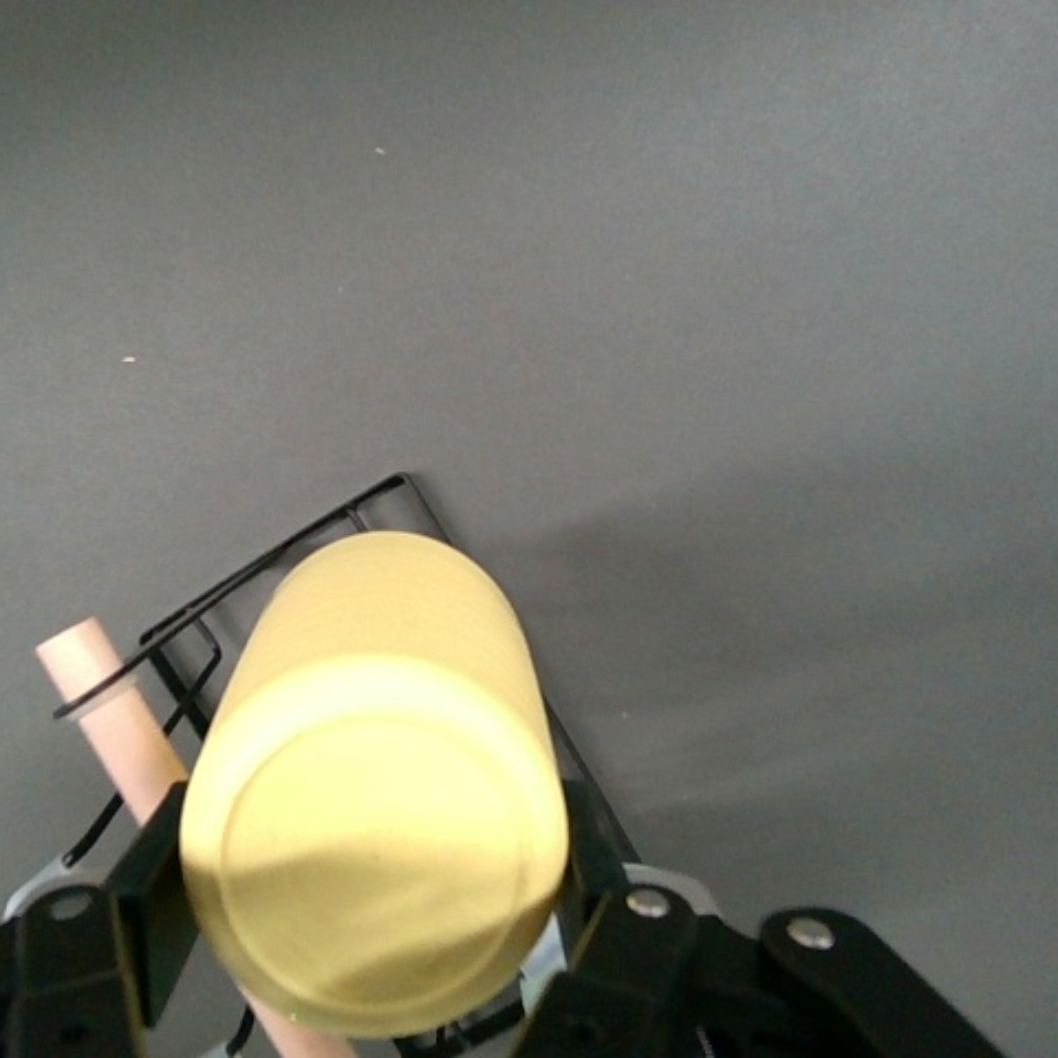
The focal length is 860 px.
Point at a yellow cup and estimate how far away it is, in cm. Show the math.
Position in the image: (373, 832)
Endpoints: (214, 719), (563, 861)
Size in pixels = √((563 - 214)² + (861 - 719)²) = 377 px
Actual size ≈ 5.8 cm
Depth = focal length × actual size / size in pixels = 860 × 5.8 / 377 = 13.2 cm
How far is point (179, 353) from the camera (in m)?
0.342
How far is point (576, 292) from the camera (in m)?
0.333
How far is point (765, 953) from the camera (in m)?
0.107
